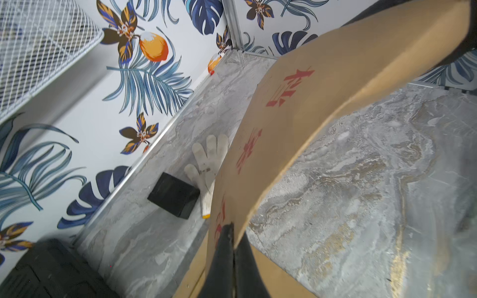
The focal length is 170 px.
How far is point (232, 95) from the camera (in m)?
0.558
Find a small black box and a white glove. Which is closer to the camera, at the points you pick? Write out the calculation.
Small black box: at (173, 195), depth ~ 39.1 cm
White glove: at (202, 178), depth ~ 43.3 cm
Comparison: 39.1 < 43.3
Closer: small black box
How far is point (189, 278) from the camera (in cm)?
33.9
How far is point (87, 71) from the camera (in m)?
0.348
